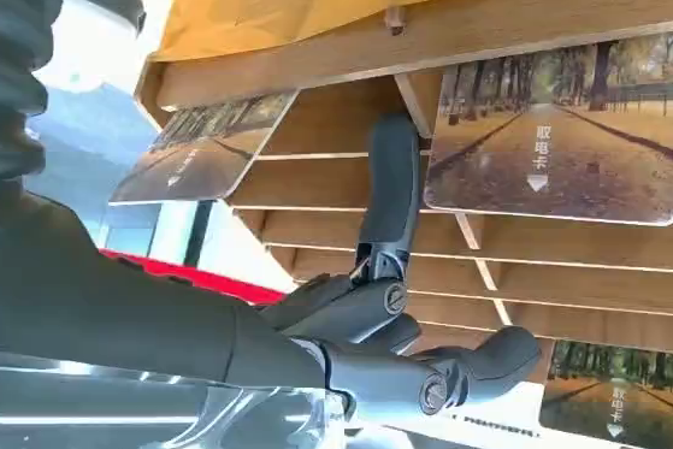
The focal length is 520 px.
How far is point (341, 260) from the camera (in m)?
0.23
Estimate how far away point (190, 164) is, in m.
0.14
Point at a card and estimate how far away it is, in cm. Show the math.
Position in the image: (625, 395)
Endpoints: (622, 443), (633, 349)
Size in the image = sqrt((633 - 622)^2 + (443 - 349)^2) = 95 px
Actual size ≈ 3.2 cm
Depth = focal length * actual size / size in the image = 520 * 3.2 / 95 = 17.5 cm
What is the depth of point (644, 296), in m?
0.16
